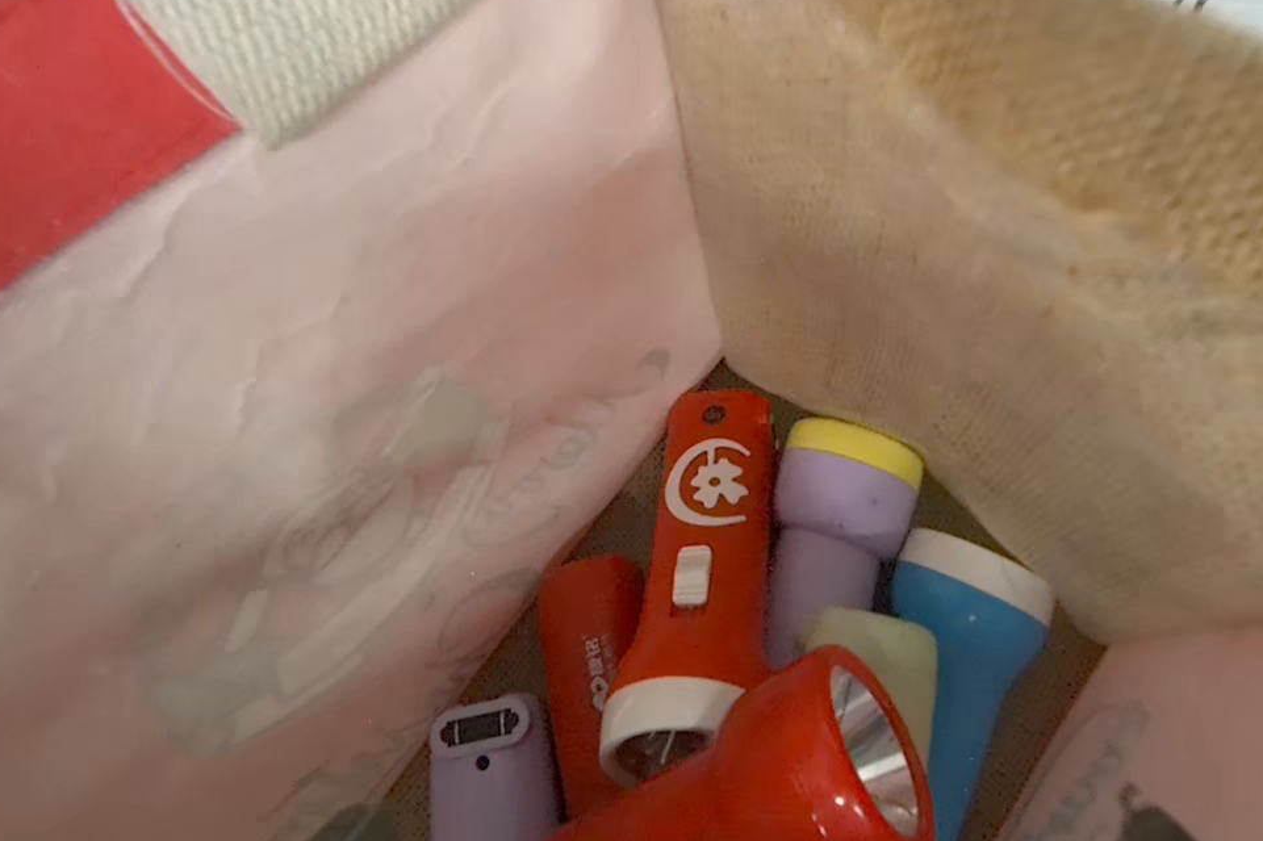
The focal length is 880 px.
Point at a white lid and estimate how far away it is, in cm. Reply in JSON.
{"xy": [932, 549], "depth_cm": 26.1}
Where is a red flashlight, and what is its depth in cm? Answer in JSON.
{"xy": [791, 818], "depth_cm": 17.8}
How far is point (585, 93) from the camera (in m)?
0.167
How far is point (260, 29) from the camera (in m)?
0.114
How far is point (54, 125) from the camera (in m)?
0.106
